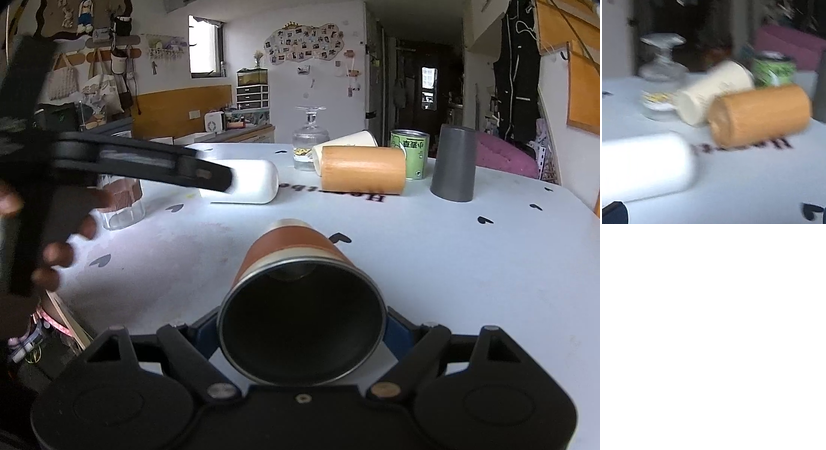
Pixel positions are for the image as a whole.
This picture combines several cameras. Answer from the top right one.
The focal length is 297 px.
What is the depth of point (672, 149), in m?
0.280
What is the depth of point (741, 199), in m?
0.291
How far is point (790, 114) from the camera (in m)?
0.373
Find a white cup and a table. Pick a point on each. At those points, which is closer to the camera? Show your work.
White cup: pixel (637, 167), depth ≈ 26.3 cm
Table: pixel (805, 183), depth ≈ 31.5 cm
Depths: 26.3 < 31.5
Closer to the camera: white cup
